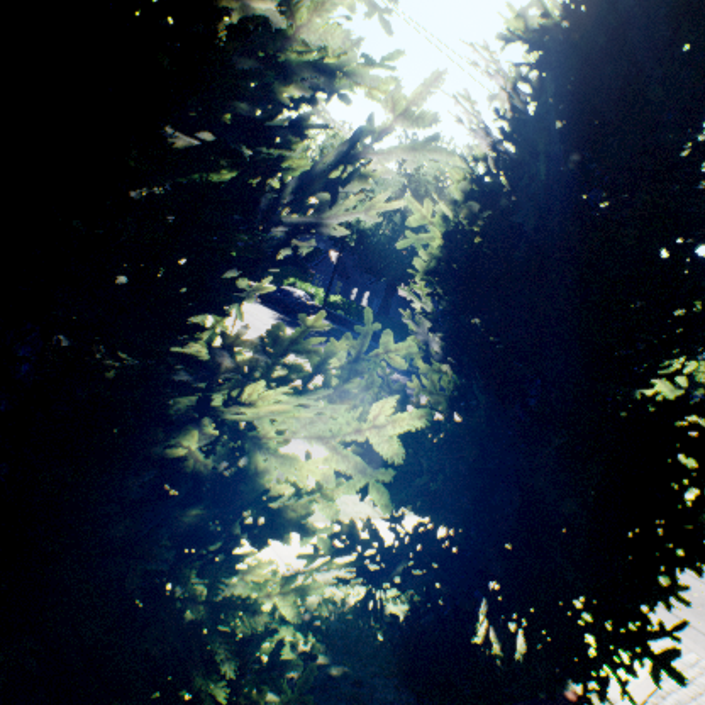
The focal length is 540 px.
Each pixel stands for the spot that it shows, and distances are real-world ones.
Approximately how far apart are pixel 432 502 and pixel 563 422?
6.55ft

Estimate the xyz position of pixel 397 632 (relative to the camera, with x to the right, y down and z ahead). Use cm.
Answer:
(58, 338, 709)

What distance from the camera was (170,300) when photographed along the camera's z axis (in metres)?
2.97

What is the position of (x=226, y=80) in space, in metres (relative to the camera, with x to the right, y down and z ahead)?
(-0.59, -1.28, 2.44)

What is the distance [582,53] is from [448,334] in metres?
3.65

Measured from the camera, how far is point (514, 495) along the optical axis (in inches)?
211

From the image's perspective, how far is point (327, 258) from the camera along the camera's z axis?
187 ft

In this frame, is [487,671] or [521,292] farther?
[487,671]

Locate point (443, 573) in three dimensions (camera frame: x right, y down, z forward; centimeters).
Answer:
(106, 249, 653)

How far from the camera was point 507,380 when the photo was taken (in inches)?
271

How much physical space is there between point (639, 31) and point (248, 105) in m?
4.51

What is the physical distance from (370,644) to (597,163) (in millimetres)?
6391

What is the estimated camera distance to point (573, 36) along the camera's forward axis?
5.77 m

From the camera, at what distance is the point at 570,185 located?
20.2 feet

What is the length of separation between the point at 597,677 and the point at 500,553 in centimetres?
153

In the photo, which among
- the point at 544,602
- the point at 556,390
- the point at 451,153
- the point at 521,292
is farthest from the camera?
the point at 556,390

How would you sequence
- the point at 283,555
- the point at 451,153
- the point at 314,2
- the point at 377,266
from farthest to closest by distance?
the point at 377,266, the point at 283,555, the point at 451,153, the point at 314,2

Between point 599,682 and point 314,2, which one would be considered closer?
point 314,2

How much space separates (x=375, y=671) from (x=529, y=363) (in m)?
3.64

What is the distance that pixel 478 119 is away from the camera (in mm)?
7125

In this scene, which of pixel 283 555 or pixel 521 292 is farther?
pixel 283 555

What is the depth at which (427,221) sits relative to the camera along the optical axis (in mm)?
7616

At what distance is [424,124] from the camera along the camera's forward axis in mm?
2898
